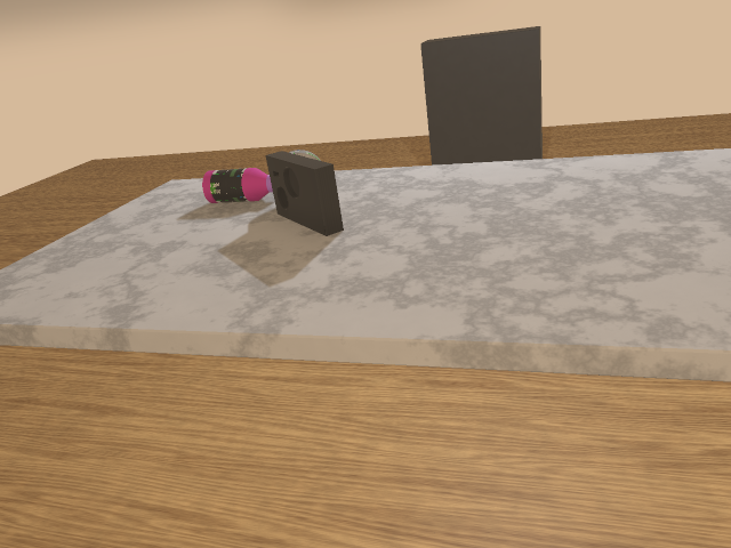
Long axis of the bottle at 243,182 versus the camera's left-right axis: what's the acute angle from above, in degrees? About 16°
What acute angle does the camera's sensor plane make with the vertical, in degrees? About 24°
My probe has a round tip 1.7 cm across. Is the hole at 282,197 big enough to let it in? Yes
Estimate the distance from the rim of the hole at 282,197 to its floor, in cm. About 1.4 cm
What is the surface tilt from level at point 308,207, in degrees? About 90°
